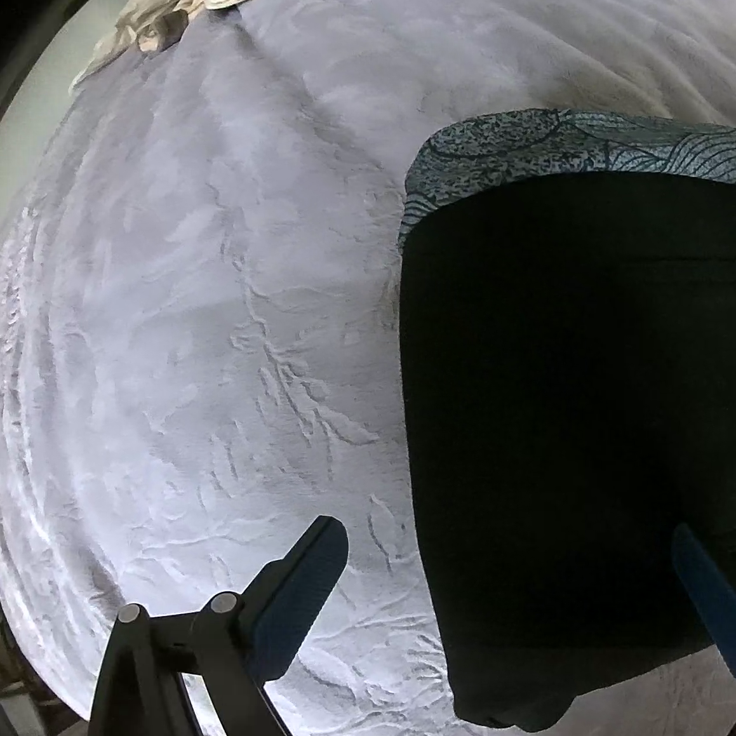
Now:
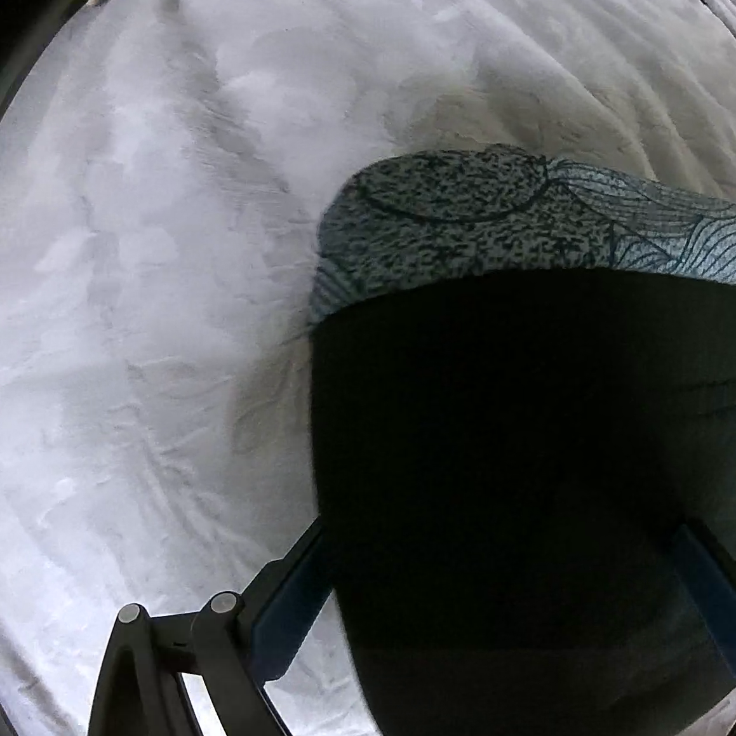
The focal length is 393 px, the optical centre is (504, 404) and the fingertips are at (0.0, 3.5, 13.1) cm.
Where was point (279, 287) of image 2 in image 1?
[380, 230]
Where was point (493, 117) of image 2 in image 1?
[535, 100]
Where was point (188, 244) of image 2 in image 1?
[305, 208]
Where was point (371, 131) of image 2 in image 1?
[440, 120]
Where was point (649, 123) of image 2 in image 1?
[669, 88]
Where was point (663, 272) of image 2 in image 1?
[655, 171]
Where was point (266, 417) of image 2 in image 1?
[369, 320]
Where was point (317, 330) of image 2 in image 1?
[406, 239]
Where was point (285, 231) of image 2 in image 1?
[382, 193]
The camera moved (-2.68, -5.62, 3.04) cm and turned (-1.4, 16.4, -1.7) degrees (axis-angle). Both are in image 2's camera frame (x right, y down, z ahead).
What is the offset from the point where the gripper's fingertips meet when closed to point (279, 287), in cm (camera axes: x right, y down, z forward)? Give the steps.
In image 1: (380, 230)
Lens distortion: too large to triangulate
Depth by eye ≈ 13.4 cm
Right of the camera ≈ -9.0 cm
Down from the camera ≈ -4.7 cm
From the fingertips = (right, down, depth) - fingertips = (-9.0, -4.7, 13.4) - (0.0, 3.5, 13.1) = (-9.0, -8.2, 0.3) cm
Would closing now pinch that exact spot? no
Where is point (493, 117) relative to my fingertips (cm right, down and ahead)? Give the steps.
In image 1: (535, 100)
Lens distortion: too large to triangulate
Depth by eye ≈ 16.8 cm
Right of the camera ≈ -0.6 cm
Down from the camera ≈ -15.3 cm
From the fingertips = (right, down, depth) - fingertips = (-0.6, -15.3, 16.8) - (0.0, 3.5, 13.1) = (-0.6, -18.8, 3.7) cm
Would closing now pinch that exact spot? no
